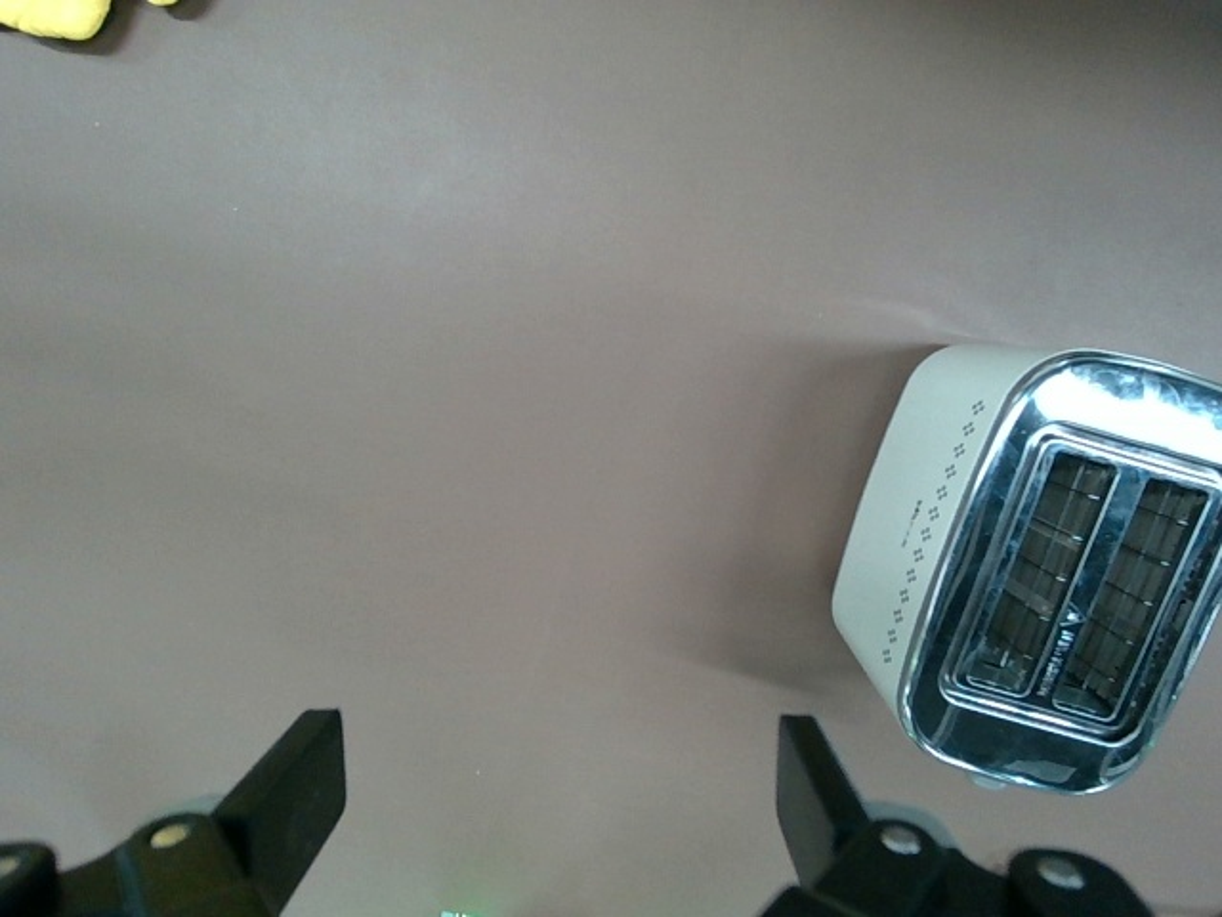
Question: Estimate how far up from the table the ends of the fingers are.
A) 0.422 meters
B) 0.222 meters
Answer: A) 0.422 meters

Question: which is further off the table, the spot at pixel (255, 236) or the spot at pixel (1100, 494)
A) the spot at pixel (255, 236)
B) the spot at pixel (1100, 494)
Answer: B) the spot at pixel (1100, 494)

